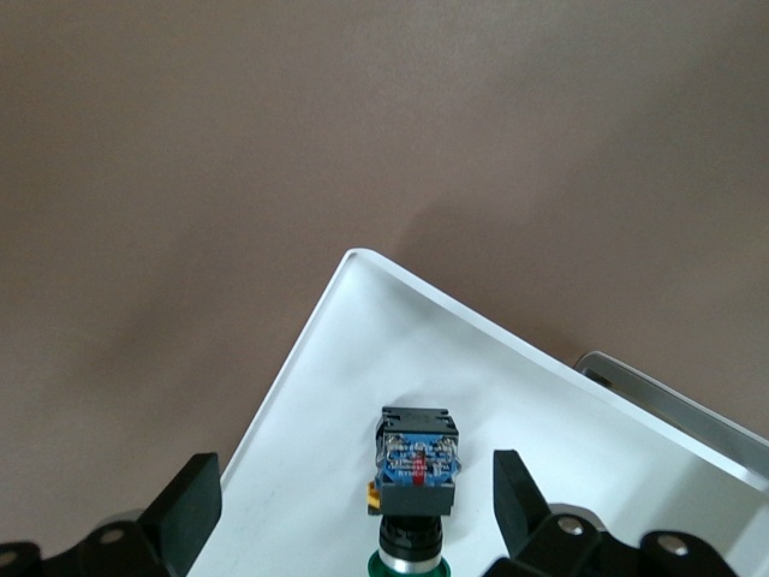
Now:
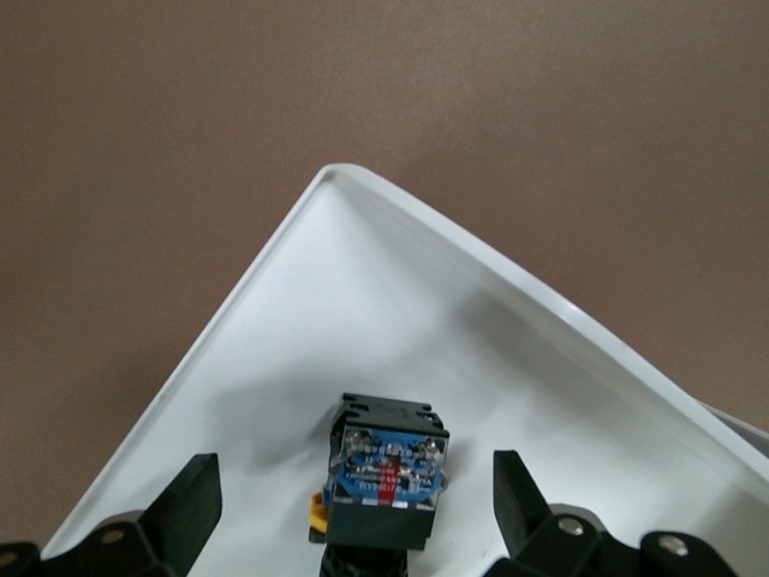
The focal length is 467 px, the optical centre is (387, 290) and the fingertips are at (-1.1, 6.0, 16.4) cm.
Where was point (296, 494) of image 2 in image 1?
[356, 482]
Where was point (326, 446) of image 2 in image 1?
[373, 447]
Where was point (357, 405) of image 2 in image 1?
[392, 416]
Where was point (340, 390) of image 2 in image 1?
[380, 403]
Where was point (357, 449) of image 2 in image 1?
[394, 448]
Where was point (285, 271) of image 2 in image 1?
[331, 328]
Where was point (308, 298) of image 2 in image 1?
[349, 345]
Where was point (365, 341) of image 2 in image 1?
[394, 369]
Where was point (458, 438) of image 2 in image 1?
[471, 430]
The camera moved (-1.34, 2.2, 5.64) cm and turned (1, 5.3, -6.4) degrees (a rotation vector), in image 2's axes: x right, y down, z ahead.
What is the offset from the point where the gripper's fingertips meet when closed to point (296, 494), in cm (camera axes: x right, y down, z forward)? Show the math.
Match in image 1: (356, 482)
Lens distortion: small
Without the rotation = (356, 482) rotated by (-1, -5.3, 6.4) degrees = (290, 487)
Disparity in y = 487 − 494 = -7 px, too small to triangulate
Estimated depth ≈ 16.7 cm
Right of the camera = (x − centre x) × depth / focal length = (296 − 387) × 16.7 / 467 = -3.3 cm
Down from the camera = (y − centre y) × depth / focal length = (494 − 290) × 16.7 / 467 = 7.3 cm
Offset = (right, down, depth) − fingertips = (-3.3, 7.3, 16.7) − (-1.1, 6.0, 16.4) = (-2.2, 1.3, 0.3) cm
If I closed now, would that point be between the fingertips? maybe
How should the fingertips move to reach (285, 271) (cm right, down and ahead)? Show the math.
Match in image 1: (331, 328)
Lens distortion: small
Without the rotation = (331, 328) rotated by (-1, -5.3, 6.4) degrees = (282, 328)
Disparity in y = 328 − 271 = 57 px
Pixels from centre = 328 − 290 = 38 px
Depth = (focal length × move down − pixels from centre × move ahead) / disparity = (467 × 2.2 − 38 × 5.64) / 57 = (1027.4 − 214.32) / 57 = 813.08 / 57 = 14.3 cm
Right of the camera = (x − centre x) × depth / focal length = (285 − 387) × 14.3 / 467 = -3.1 cm
Down from the camera = (y − centre y) × depth / focal length = (271 − 290) × 14.3 / 467 = -0.6 cm
Offset = (right, down, depth) − fingertips = (-3.1, -0.6, 14.3) − (-1.1, 6.0, 16.4) = (-2.0, -6.6, -2.1) cm
If I closed now, would that point be between the fingertips? no
